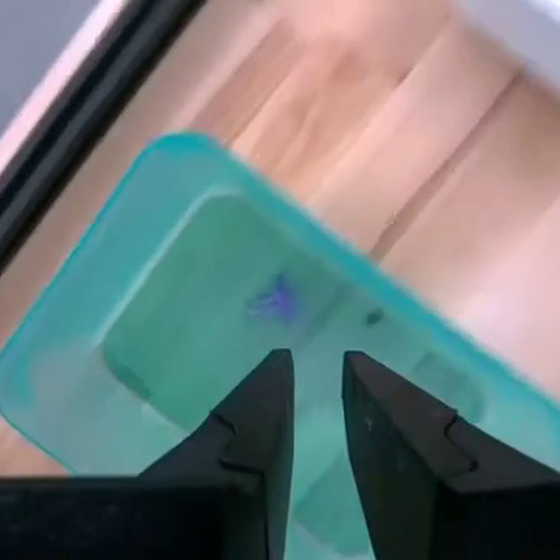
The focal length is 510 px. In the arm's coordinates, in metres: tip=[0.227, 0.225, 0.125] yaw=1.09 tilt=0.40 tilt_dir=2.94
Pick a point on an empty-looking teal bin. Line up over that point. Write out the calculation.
Empty-looking teal bin: pixel (204, 279)
Going straight down, the gripper lands at: (328, 334)
Offset right in the picture ≈ -0.058 m
Offset up in the picture ≈ 0.026 m
Picture right, in the arm's axes = (cos(yaw), sin(yaw)) = (cos(1.09), sin(1.09)) = (0.462, 0.887)
Picture up, in the arm's axes = (-sin(yaw), cos(yaw)) = (-0.887, 0.462)
Move = offset right × picture right + offset up × picture up = -0.058 × (0.462, 0.887) + 0.026 × (-0.887, 0.462) = (-0.050, -0.039) m
Target = tip + move = (0.227, 0.225) + (-0.050, -0.039) = (0.177, 0.186) m
Length of the move = √((-0.050)² + (-0.039)²) = 0.063 m
Lined up before the move (within 0.02 m)? 0.063 ≥ 0.02, so no
